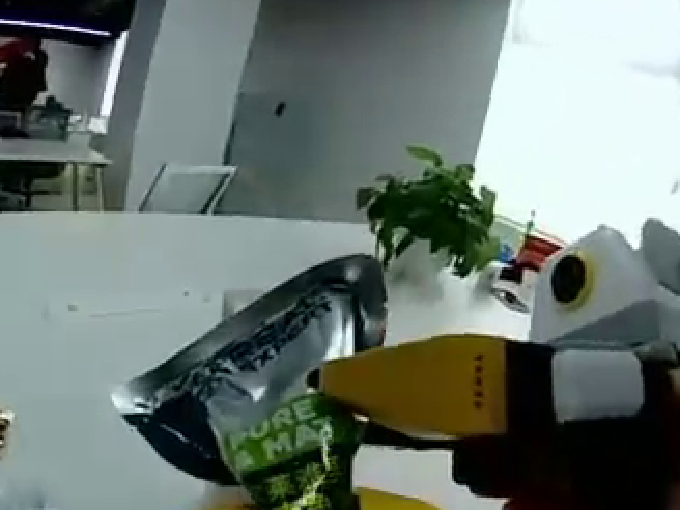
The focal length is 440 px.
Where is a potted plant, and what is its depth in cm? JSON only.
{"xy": [438, 212], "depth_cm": 100.5}
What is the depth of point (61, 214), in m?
0.983
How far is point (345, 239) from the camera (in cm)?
142.6
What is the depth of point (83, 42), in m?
4.779
